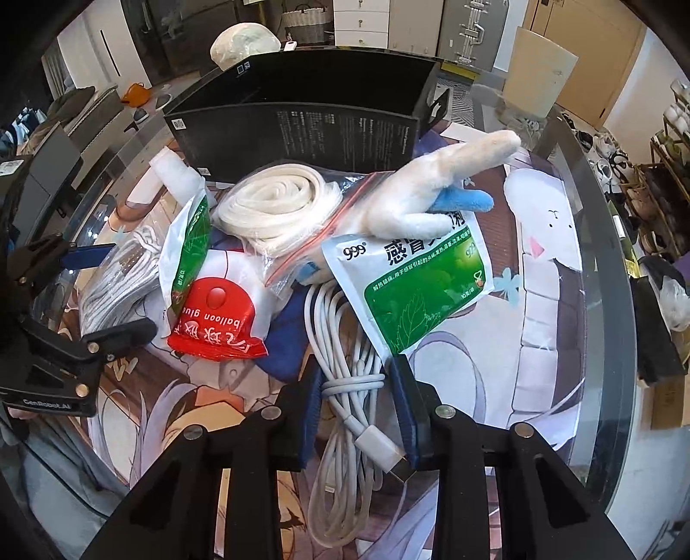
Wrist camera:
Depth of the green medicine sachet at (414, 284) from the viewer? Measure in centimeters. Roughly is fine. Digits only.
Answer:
11
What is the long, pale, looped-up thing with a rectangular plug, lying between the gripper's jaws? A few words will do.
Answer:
A bundled USB cable
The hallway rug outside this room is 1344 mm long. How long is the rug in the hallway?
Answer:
The hallway rug is 1344 mm long.
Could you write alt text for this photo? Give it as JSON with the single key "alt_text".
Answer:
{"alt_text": "A robot gripper over a cluttered table with a bundled cable, packets, a coil of white cord in a clear bag, a plush item and an open black box."}
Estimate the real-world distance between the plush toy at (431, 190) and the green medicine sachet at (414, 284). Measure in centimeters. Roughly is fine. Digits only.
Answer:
4
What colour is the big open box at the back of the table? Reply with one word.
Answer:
Black
